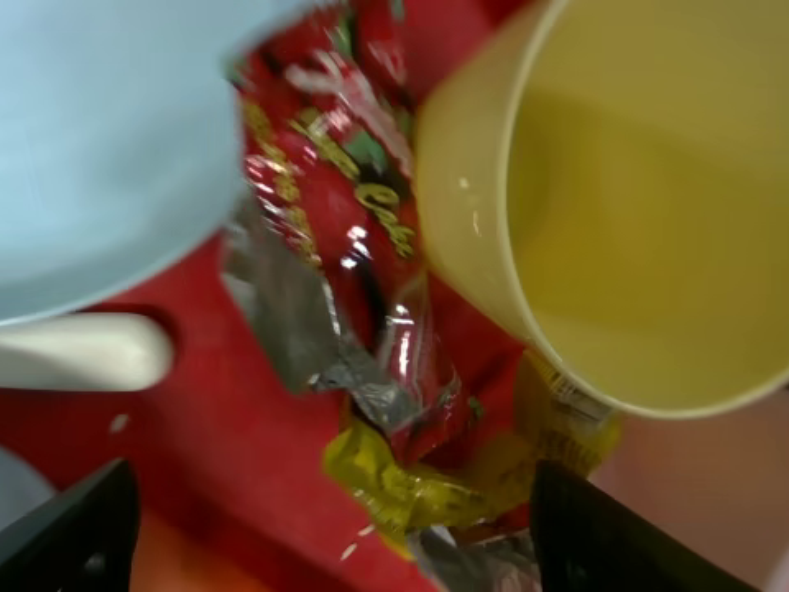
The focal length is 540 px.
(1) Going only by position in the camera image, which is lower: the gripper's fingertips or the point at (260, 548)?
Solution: the point at (260, 548)
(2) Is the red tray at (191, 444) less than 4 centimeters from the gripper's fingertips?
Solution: no
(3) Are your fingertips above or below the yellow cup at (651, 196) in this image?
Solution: below
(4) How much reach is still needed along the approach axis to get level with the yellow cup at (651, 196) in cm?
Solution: 4.9
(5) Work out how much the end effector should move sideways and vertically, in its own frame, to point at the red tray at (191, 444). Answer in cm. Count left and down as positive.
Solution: (4.3, 3.5)
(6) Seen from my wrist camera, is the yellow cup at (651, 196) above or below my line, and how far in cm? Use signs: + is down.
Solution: -3.9
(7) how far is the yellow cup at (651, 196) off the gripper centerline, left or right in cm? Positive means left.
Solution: -7.3
